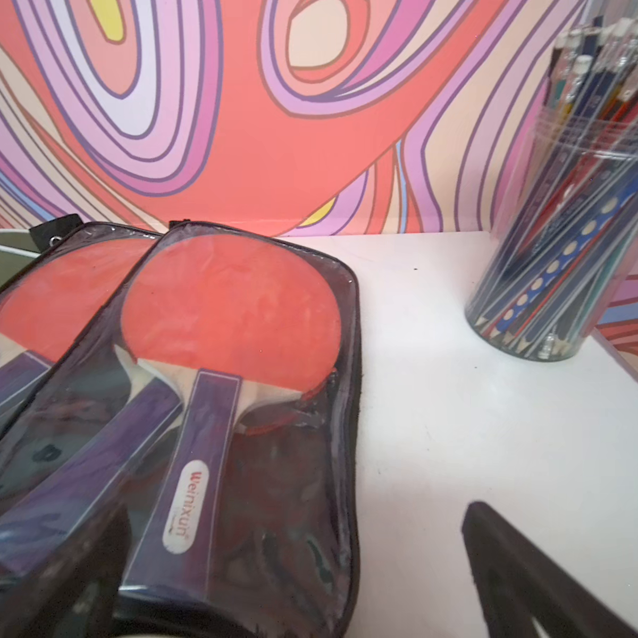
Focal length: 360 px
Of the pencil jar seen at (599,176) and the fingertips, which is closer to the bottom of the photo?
The fingertips
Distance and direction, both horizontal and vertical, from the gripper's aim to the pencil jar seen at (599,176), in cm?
Right: 16.9 cm, up: 6.5 cm
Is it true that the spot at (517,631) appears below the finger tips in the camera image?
Yes
